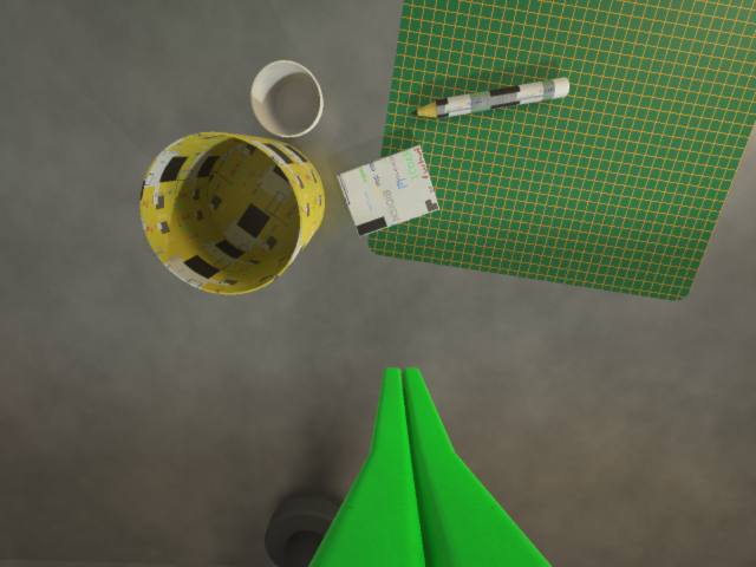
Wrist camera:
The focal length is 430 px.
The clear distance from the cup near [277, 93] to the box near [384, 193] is 3.9 cm.
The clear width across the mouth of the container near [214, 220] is 9.6 cm.
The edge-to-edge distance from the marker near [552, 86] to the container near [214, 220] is 8.7 cm.
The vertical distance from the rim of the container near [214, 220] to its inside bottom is 9.9 cm.
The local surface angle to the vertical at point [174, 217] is 0°.
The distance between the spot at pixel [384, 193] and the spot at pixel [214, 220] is 14.4 cm.
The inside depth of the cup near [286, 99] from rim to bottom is 3.9 cm.
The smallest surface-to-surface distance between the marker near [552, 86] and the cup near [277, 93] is 6.8 cm.
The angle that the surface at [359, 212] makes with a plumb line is 90°.
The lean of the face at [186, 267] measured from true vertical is 0°.
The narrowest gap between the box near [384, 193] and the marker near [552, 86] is 2.1 cm.
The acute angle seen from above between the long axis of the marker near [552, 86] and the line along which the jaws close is 10°.
